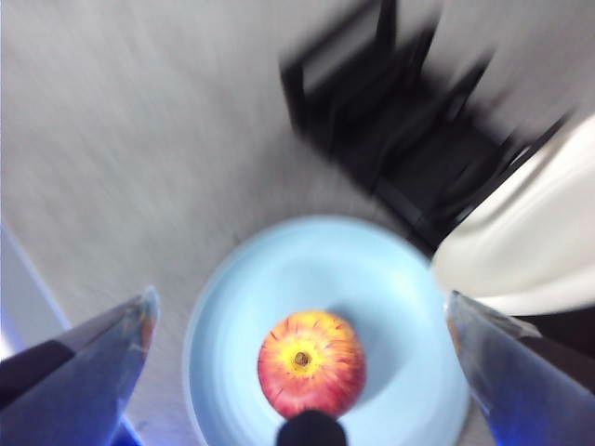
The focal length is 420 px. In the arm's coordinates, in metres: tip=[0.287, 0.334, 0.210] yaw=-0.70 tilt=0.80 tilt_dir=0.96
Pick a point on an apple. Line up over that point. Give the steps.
Apple: pixel (310, 362)
Spot straight below the gripper: (320, 351)
Gap right in the image ~ -0.005 m
Gap up in the image ~ -0.006 m
Image right, in the arm's axes = (cos(yaw), sin(yaw)) = (cos(-0.70), sin(-0.70)) = (0.765, -0.644)
Image up, in the arm's axes = (-sin(yaw), cos(yaw)) = (0.644, 0.765)
Move = gap right * image right + gap up * image up = -0.005 * (0.765, -0.644) + (-0.006) * (0.644, 0.765) = (-0.008, -0.001) m
New position = tip + move = (0.287, 0.334) + (-0.008, -0.001) = (0.279, 0.333) m
Length of the move = sqrt((-0.008)**2 + (-0.001)**2) = 0.008 m
Lined up to begin with (within 0.02 m)? 0.008 < 0.02, so yes
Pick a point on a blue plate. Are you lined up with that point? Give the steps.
Blue plate: pixel (241, 306)
Spot straight below the gripper: (320, 351)
Gap right in the image ~ -0.063 m
Gap up in the image ~ 0.041 m
Image right, in the arm's axes = (cos(yaw), sin(yaw)) = (cos(-0.70), sin(-0.70)) = (0.765, -0.644)
Image up, in the arm's axes = (-sin(yaw), cos(yaw)) = (0.644, 0.765)
Move = gap right * image right + gap up * image up = -0.063 * (0.765, -0.644) + 0.041 * (0.644, 0.765) = (-0.022, 0.072) m
New position = tip + move = (0.287, 0.334) + (-0.022, 0.072) = (0.265, 0.406) m
Length of the move = sqrt((-0.022)**2 + 0.072**2) = 0.075 m
Lined up (within 0.02 m)? 0.075 >= 0.02, so no
